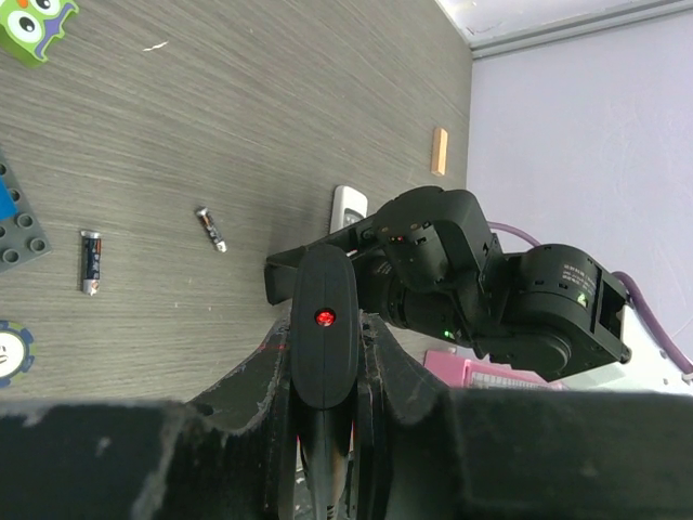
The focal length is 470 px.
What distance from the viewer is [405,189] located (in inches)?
27.77

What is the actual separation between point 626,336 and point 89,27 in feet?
1.36

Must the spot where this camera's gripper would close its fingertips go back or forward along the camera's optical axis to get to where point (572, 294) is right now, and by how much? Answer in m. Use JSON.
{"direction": "forward", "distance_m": 0.142}

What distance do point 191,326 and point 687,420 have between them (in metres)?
0.39

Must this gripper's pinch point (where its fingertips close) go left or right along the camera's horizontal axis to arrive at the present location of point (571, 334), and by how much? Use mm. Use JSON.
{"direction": "right", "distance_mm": 142}

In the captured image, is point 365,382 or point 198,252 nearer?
point 365,382

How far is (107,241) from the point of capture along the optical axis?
33.0 centimetres

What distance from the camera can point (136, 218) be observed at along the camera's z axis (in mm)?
348

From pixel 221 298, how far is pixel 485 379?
0.48 meters

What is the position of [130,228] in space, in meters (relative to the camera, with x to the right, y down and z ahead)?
(-0.160, -0.024, 0.344)

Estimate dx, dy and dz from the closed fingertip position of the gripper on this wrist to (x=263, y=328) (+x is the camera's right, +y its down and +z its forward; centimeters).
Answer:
(-7.7, 4.9, 31.1)

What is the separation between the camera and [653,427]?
33mm

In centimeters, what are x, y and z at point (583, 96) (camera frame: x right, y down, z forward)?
(43.0, -29.6, 84.9)

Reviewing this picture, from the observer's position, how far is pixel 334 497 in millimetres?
111

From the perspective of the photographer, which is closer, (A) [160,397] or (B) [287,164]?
(A) [160,397]

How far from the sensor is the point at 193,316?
0.39 meters

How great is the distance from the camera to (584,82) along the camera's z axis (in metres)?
0.85

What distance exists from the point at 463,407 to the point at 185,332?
38.2cm

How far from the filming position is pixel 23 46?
269 mm

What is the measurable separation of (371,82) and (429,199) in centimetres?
36.9

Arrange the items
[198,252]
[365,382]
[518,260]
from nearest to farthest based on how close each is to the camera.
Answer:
[365,382], [518,260], [198,252]

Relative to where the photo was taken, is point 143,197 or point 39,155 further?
point 143,197

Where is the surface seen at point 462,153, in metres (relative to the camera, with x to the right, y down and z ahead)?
(0.223, -0.205, 0.899)

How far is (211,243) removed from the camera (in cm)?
40.6

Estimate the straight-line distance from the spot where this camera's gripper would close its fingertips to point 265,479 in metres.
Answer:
0.09

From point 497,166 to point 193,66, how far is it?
2.234ft

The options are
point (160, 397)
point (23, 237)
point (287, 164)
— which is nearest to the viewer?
point (23, 237)
